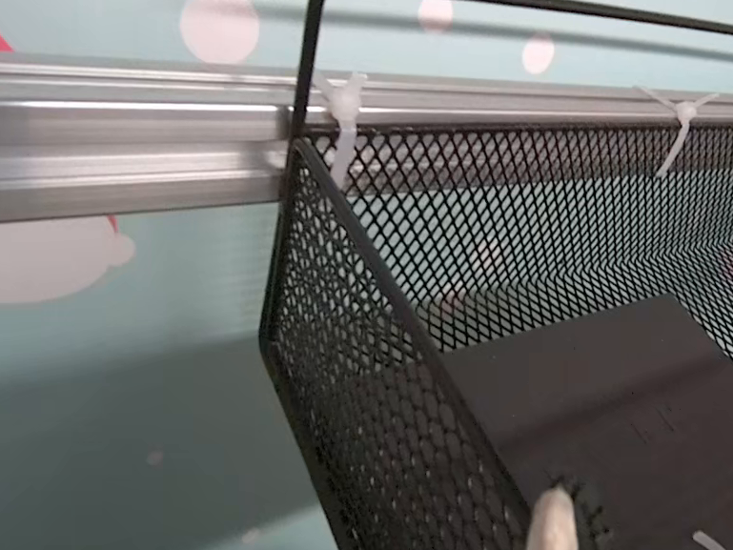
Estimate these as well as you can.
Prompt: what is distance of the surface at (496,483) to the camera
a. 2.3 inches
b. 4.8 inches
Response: b

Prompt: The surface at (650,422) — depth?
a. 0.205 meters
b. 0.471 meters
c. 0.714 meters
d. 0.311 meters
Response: a

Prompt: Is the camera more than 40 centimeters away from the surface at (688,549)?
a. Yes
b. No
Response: b

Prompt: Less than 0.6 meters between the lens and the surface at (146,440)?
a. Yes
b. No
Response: a

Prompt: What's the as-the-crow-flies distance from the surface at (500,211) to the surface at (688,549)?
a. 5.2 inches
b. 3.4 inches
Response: a

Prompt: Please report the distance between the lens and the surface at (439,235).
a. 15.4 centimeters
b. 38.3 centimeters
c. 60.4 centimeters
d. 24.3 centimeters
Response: d

